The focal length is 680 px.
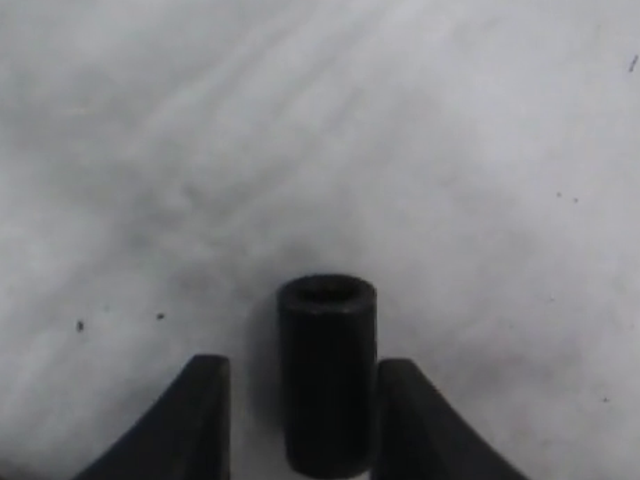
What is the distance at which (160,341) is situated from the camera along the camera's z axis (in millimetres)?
126

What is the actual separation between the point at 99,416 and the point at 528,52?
10.8cm

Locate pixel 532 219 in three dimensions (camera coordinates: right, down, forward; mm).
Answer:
(45, -4, 147)

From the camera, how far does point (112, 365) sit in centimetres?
12.4

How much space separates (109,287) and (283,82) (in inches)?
1.89

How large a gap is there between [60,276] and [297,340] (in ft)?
0.14

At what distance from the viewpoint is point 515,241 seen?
147 mm

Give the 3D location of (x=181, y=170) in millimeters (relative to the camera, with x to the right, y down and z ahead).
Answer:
(-25, -12, 121)

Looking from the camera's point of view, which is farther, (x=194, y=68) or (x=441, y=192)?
(x=441, y=192)

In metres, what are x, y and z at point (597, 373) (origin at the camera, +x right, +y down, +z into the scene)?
(0.063, 0.030, 0.161)

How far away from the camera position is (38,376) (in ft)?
0.39

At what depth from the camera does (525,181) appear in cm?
14.5

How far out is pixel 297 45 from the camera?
0.12 metres

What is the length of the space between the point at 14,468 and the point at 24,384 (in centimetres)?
1.5

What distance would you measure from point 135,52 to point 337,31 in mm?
36

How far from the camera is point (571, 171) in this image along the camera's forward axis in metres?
0.15

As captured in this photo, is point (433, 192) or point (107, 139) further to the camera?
point (433, 192)

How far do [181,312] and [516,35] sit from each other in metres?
0.09

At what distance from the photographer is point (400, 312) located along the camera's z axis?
141 mm

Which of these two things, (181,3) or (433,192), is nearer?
(181,3)

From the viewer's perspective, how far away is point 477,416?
0.502 ft
